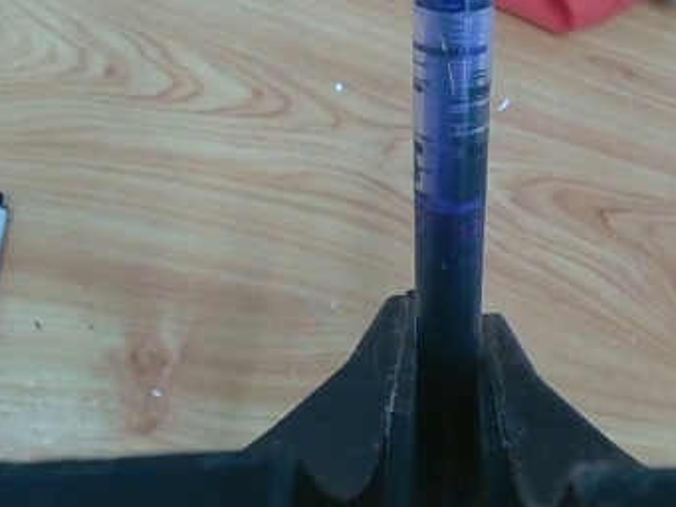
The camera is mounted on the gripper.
Q: Depth of point (x=248, y=22) from the viewer?
A: Its depth is about 275 mm.
Q: Depth of point (x=407, y=309) from the viewer?
A: Its depth is about 144 mm.
Q: Depth of point (x=387, y=478) from the viewer?
A: Its depth is about 81 mm.
Q: Depth of point (x=482, y=96) from the viewer?
A: Its depth is about 93 mm.
Q: Depth of point (x=391, y=12) from the viewer?
A: Its depth is about 289 mm.
Q: Depth of point (x=508, y=48) from the viewer?
A: Its depth is about 298 mm.
